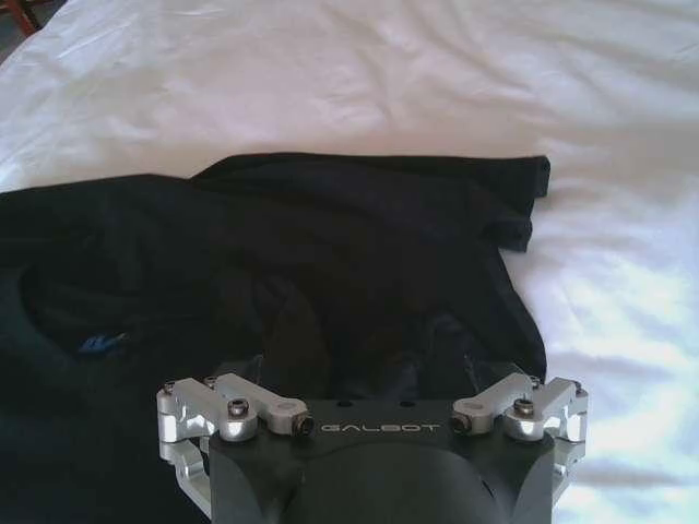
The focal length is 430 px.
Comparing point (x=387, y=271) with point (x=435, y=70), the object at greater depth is point (x=435, y=70).
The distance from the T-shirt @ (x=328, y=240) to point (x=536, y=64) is 26.8 cm.
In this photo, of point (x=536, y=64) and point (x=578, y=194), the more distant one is point (x=536, y=64).
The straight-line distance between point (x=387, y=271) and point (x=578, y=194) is 14.9 cm.
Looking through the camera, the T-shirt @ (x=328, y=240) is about 33.3 cm away.
